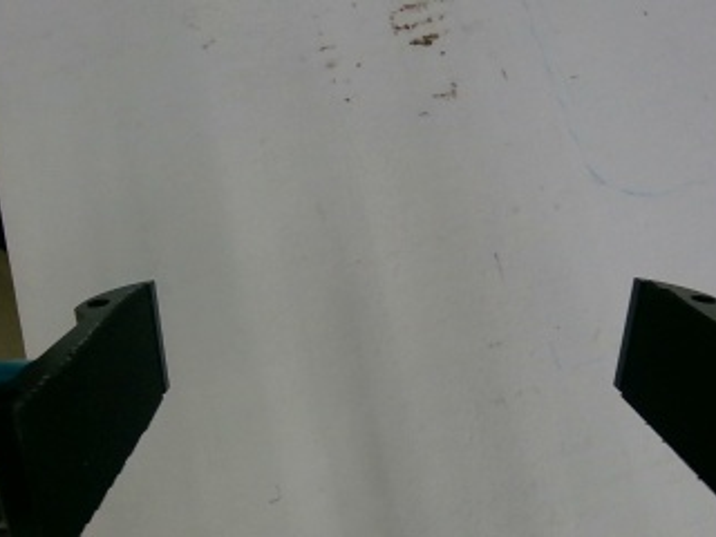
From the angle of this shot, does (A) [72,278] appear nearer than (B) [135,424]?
No

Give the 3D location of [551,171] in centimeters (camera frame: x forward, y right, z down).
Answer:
(26.2, 10.2, -5.2)

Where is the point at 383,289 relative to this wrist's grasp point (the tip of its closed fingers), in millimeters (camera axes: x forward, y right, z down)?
(132, 9, 4)

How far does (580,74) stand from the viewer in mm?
274

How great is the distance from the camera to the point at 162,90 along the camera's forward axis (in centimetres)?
25.5

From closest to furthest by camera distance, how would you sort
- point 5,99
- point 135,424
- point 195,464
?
point 135,424 < point 195,464 < point 5,99

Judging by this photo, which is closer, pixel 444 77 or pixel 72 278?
pixel 72 278

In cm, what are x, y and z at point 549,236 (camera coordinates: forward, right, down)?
(25.5, 9.9, -1.7)

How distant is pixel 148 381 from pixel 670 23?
33.2cm

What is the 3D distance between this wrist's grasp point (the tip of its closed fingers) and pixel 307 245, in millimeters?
138

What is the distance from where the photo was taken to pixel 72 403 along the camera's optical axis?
6.7cm

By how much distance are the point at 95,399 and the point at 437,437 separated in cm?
18.8

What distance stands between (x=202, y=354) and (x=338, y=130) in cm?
13.4

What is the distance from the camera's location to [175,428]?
0.738 feet

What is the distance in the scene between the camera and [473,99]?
26.6 cm

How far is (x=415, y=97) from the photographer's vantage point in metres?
0.264

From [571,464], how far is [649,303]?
0.174m

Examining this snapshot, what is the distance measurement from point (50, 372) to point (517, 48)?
11.14 inches

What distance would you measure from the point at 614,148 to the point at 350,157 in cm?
14.3

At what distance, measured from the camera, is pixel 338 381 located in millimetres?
235

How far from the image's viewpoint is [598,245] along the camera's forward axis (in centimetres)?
25.6

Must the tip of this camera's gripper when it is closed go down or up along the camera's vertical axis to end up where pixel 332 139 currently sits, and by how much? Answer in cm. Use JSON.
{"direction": "up", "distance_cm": 7.4}

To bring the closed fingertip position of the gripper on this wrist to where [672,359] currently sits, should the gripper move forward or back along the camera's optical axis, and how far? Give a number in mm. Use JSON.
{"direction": "back", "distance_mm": 26}

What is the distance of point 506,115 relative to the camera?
0.266 metres

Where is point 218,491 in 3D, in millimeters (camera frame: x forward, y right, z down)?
(221, -65, 103)

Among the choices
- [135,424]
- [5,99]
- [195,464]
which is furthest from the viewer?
[5,99]

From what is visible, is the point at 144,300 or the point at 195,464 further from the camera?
the point at 195,464
